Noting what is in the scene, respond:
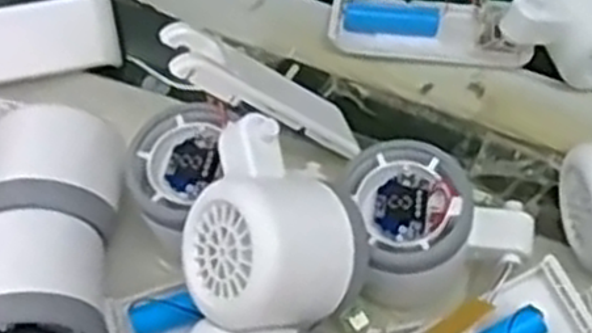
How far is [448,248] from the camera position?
38.6 cm

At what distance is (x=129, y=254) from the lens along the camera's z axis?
0.454 m

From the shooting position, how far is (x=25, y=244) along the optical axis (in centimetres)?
41.2

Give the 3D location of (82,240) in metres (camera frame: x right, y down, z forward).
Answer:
(-0.093, 0.032, 0.424)

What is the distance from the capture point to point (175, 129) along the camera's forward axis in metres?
0.422

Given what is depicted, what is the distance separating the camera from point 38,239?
16.32 inches

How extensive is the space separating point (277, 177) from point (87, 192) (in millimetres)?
94

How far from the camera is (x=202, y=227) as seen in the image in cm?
37.5

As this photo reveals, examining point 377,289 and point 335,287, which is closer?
point 335,287

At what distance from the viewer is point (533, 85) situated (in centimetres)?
48.6

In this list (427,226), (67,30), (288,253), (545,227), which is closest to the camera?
(288,253)

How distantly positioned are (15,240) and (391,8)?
0.227m

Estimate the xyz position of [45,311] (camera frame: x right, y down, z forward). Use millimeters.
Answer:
(-101, 59, 395)

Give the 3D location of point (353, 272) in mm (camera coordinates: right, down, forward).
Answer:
(23, 42, 376)

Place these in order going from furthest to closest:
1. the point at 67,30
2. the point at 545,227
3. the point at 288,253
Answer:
the point at 67,30 > the point at 545,227 > the point at 288,253

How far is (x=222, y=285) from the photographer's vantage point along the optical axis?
1.201 feet

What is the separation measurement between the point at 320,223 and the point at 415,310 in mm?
84

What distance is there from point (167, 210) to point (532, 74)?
203 millimetres

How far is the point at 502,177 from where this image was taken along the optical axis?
0.464m

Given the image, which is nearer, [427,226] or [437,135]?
[427,226]

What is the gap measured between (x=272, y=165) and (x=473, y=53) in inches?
6.46

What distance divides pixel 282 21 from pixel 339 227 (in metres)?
0.180

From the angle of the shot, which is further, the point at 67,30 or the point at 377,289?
the point at 67,30
